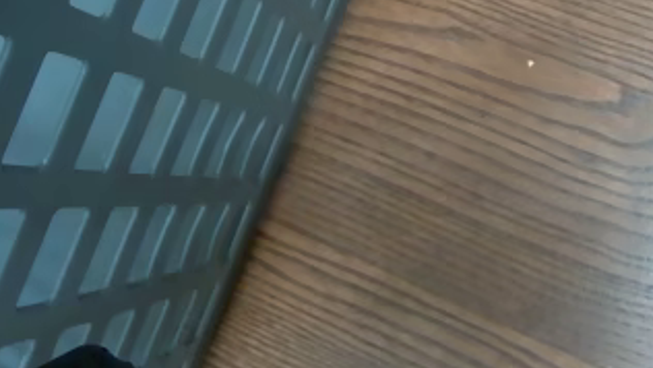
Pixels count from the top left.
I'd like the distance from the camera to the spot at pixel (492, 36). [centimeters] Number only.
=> 31.2
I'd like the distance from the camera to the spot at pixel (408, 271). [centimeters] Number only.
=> 32.0
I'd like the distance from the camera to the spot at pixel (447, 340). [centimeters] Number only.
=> 31.2
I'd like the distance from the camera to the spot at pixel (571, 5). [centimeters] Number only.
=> 30.0
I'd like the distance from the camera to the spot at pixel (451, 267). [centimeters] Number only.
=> 31.3
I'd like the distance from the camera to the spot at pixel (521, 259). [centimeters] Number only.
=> 30.1
